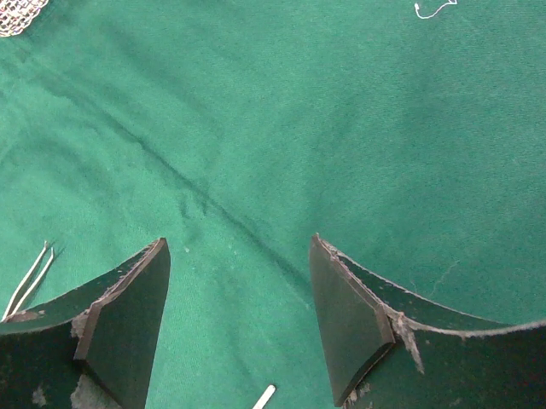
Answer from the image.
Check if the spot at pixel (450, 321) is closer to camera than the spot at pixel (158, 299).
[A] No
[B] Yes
B
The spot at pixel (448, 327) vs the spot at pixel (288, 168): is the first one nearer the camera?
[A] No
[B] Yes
B
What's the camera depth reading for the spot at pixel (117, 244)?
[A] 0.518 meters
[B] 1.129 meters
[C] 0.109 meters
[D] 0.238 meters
D
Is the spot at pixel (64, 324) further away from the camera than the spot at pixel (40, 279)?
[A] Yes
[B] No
B
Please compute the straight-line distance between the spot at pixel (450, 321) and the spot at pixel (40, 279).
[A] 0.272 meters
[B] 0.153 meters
A
